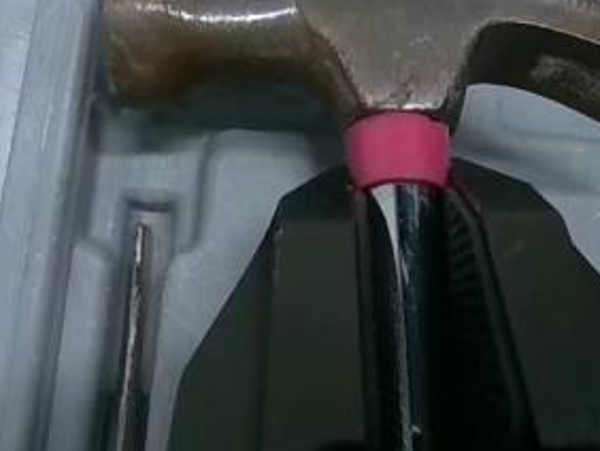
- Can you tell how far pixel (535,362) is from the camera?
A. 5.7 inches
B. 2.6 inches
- B
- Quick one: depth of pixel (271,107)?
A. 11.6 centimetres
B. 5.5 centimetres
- A
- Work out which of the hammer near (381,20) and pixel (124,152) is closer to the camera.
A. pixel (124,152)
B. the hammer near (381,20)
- B
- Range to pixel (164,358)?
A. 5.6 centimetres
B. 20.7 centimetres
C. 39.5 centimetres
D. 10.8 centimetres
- D
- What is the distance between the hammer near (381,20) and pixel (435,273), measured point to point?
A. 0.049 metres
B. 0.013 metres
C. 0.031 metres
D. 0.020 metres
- C
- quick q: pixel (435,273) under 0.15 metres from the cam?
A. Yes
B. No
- A
